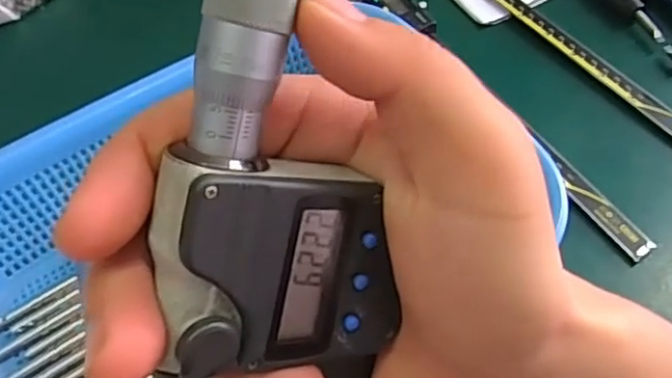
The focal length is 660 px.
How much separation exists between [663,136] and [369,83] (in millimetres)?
335

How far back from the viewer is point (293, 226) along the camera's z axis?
0.136 metres

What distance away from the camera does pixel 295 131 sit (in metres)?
0.151

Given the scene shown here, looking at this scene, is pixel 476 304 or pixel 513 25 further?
pixel 513 25

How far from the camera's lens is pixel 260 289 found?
13.6 cm

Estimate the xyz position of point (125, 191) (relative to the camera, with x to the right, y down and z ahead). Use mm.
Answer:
(-40, 0, 132)

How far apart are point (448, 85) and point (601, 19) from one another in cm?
38.3

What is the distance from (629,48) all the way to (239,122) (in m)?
0.395

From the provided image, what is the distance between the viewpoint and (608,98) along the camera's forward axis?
0.419 m

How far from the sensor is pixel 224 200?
126 mm

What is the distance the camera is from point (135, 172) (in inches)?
5.27

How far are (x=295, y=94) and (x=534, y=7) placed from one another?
14.41 inches

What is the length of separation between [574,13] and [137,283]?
415mm

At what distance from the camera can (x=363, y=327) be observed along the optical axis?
0.506 feet

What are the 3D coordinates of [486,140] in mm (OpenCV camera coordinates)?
(30, -10, 128)

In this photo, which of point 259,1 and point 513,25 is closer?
point 259,1

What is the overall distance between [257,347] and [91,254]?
0.037 metres

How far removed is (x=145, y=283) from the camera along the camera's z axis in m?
0.138

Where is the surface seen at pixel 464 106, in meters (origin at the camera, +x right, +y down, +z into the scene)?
(0.026, -0.016, 0.128)

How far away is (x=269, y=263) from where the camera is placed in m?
0.135
